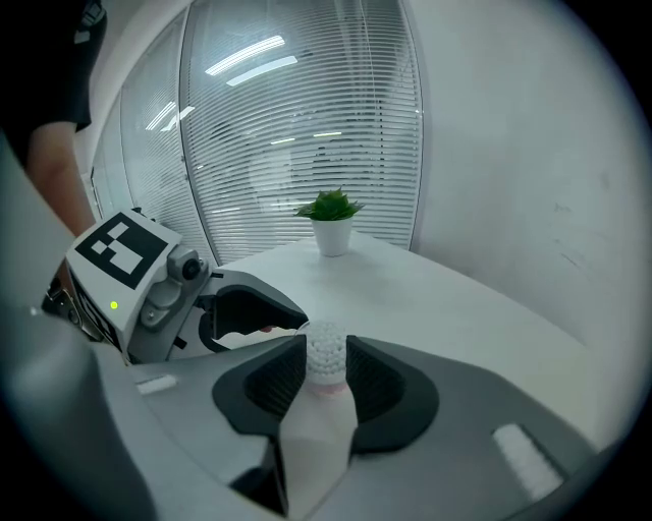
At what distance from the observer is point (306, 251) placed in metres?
0.427

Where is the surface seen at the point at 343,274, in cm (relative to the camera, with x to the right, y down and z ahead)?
(3.6, 3.4, 32.3)

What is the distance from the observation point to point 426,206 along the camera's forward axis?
49.2 cm

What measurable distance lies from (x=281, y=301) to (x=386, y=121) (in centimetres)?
61.6

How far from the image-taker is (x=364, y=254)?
1.270 ft

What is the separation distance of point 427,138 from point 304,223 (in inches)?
22.31

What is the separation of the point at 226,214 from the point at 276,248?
1.559 feet

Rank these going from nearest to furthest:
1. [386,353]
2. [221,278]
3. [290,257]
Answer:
[386,353]
[221,278]
[290,257]

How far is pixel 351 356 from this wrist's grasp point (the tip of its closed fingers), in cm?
3.0

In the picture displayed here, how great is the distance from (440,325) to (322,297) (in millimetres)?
197

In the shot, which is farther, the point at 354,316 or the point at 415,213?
the point at 415,213

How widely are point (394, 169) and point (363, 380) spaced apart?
596 millimetres

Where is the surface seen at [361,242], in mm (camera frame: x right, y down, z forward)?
(102, -47, 452)

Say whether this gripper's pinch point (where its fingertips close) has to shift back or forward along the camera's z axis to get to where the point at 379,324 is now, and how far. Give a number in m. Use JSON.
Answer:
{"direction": "forward", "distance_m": 0.103}

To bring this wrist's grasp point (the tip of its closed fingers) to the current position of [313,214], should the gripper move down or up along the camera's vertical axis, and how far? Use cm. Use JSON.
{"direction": "up", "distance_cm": 15.0}

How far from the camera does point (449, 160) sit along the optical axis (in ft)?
1.274

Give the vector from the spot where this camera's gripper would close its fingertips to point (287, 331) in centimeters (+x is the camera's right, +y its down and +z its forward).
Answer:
(-5.1, 5.4, 10.5)

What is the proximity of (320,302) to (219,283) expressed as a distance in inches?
6.51

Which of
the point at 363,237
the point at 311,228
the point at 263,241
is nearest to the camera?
the point at 363,237

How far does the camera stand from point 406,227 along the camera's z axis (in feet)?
1.835

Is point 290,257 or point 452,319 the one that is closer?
point 452,319

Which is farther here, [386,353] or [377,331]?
[377,331]

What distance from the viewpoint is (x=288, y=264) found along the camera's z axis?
0.377 m

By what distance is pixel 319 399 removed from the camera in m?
0.135

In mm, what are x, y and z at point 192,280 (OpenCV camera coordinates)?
(-113, 19, 105)

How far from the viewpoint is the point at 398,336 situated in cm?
18.9

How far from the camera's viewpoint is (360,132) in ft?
1.438
